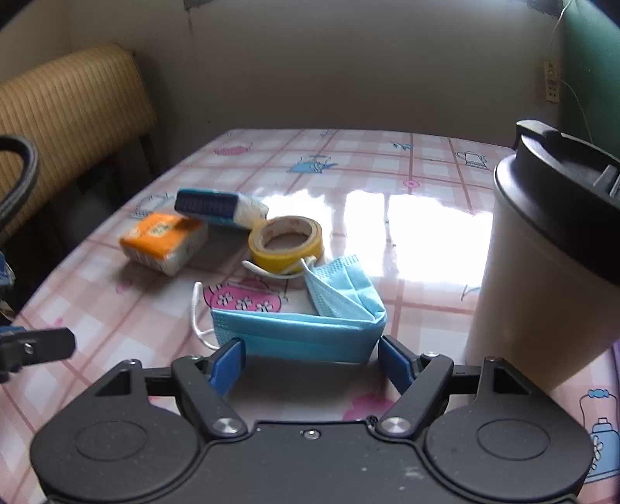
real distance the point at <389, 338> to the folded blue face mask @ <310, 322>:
3.7 centimeters
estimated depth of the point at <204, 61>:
81.5 centimeters
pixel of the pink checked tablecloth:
<388, 163>
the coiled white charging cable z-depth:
Not found
